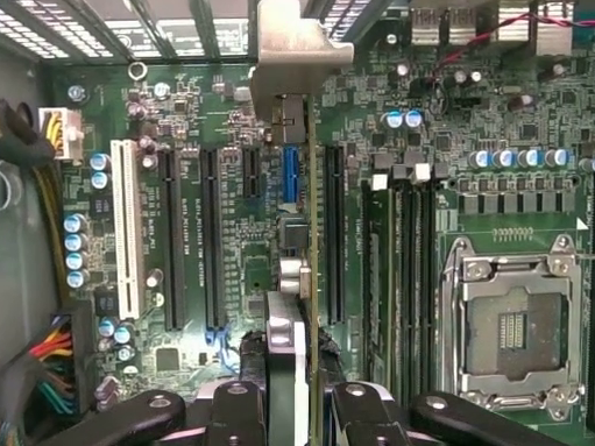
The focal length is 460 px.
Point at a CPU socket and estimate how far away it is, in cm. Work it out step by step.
Position in the image: (511, 309)
Opposite edges: (511, 255), (511, 409)
Size in pixels = 409 − 255 = 154 px
Actual size ≈ 8.4 cm
Depth = focal length × actual size ÷ size in pixels = 460 × 8.4 ÷ 154 = 25.1 cm
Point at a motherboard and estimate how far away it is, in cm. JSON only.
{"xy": [461, 167], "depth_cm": 23.5}
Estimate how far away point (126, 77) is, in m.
0.225
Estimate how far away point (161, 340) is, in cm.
23.5
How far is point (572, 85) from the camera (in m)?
0.235
